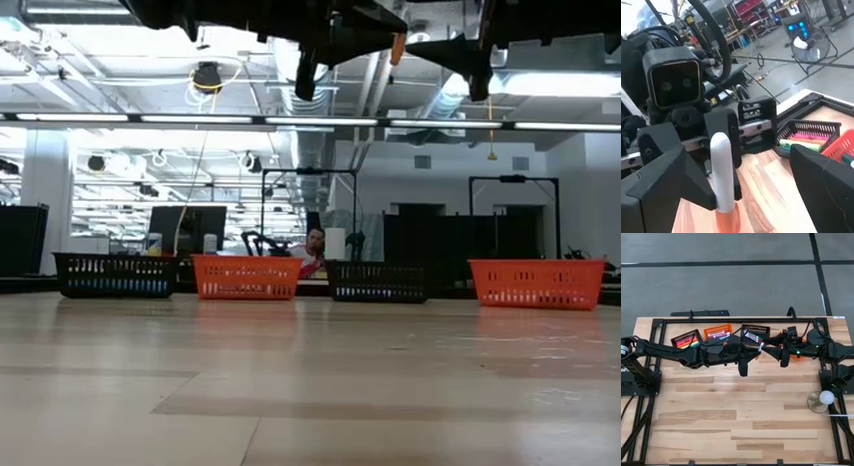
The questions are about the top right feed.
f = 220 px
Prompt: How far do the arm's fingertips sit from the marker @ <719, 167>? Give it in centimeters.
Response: 1.3 centimeters

